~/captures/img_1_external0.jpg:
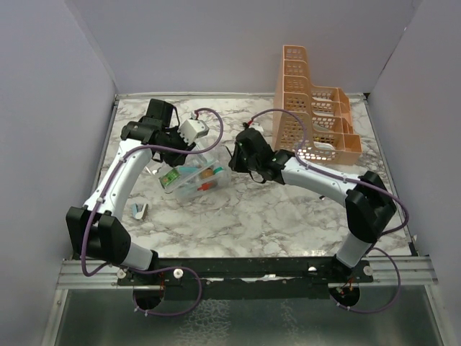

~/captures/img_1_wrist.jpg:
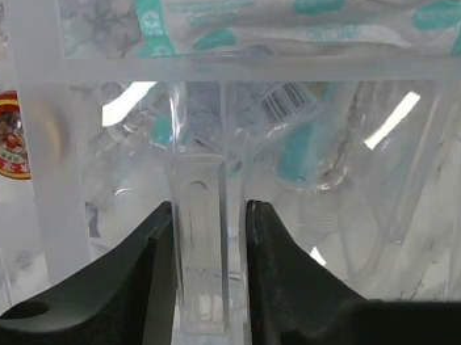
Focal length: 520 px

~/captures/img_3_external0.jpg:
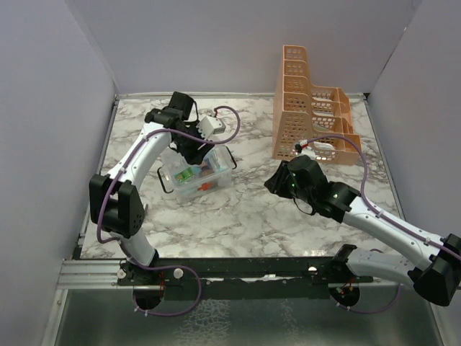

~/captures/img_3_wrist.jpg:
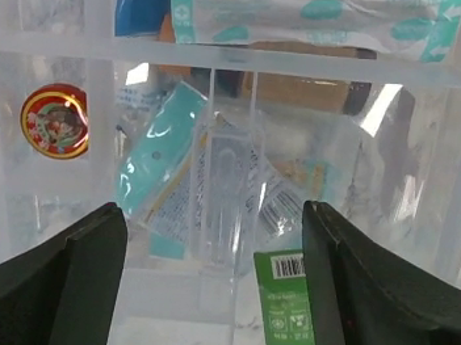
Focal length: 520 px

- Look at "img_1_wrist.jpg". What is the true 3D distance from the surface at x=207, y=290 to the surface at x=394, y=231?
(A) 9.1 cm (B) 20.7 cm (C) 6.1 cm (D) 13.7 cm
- B
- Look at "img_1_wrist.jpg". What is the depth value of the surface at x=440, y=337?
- 3.2 cm.
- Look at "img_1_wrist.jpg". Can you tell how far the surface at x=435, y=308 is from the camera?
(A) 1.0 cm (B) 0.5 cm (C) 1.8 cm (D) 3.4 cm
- D
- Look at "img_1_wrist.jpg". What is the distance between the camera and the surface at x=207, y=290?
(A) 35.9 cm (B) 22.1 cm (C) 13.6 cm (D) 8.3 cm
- C
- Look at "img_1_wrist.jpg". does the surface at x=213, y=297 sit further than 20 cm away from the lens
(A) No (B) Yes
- A
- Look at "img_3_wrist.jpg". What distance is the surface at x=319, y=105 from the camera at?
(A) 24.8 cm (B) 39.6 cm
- A
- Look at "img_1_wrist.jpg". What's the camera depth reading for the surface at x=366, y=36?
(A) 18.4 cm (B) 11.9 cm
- B
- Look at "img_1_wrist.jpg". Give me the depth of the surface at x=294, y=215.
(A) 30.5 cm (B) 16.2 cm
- A
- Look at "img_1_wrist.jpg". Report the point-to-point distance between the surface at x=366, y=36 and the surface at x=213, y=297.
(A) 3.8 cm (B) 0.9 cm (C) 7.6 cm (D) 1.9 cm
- C
